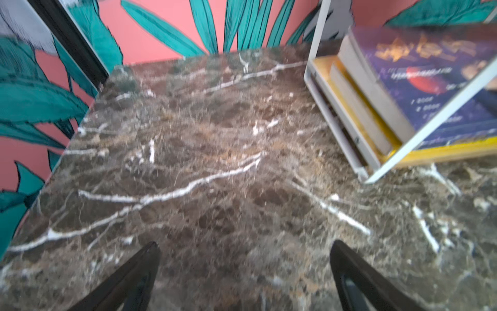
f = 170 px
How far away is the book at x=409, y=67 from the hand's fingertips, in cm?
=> roughly 23.8 cm
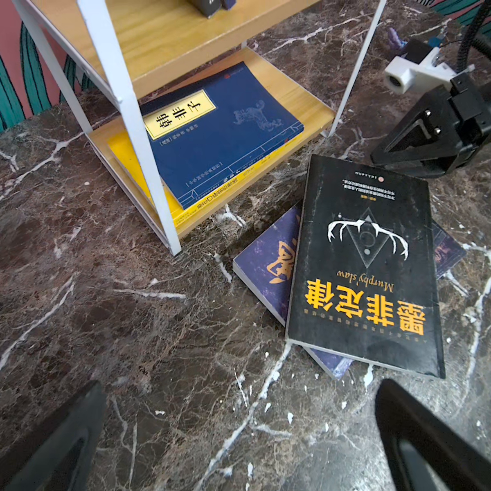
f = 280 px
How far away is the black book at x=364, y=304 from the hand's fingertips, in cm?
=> roughly 21.8 cm
